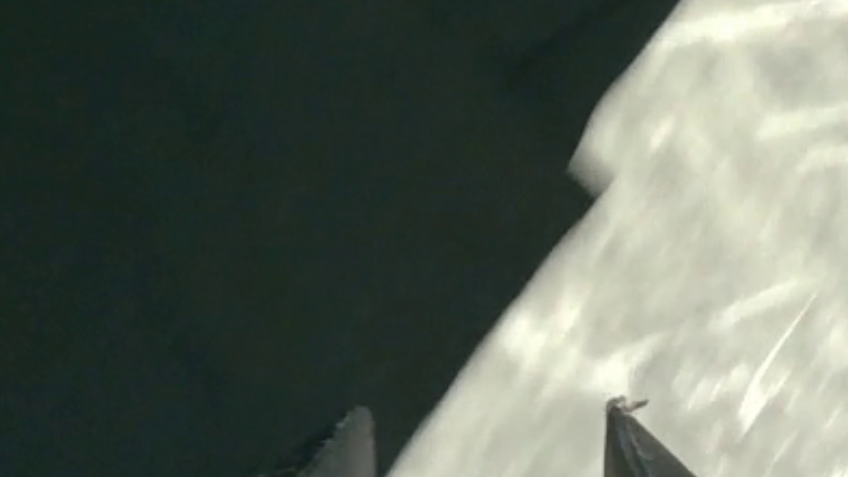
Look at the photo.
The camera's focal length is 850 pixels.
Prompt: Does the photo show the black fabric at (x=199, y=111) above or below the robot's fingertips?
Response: above

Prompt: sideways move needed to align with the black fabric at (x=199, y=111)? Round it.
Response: left by 9 cm

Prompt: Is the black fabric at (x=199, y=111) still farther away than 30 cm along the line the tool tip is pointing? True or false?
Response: false

